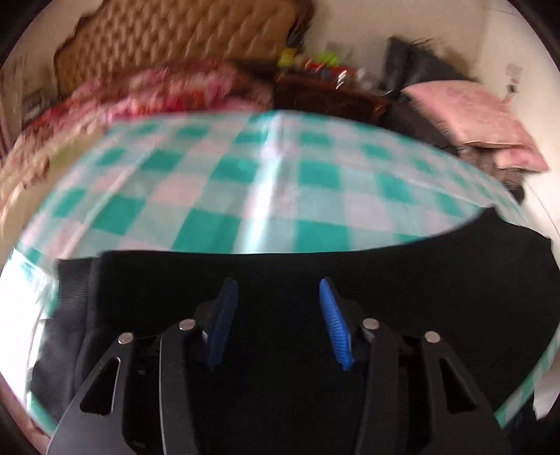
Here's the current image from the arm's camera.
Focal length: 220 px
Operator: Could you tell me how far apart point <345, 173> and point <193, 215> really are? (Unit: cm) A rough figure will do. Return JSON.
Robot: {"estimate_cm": 20}
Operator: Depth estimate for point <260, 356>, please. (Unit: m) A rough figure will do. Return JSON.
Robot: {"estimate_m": 0.11}
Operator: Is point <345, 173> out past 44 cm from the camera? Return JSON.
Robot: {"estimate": false}
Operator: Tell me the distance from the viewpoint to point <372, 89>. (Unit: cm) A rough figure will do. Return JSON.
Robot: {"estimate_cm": 93}
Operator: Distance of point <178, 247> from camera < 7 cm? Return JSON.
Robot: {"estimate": false}
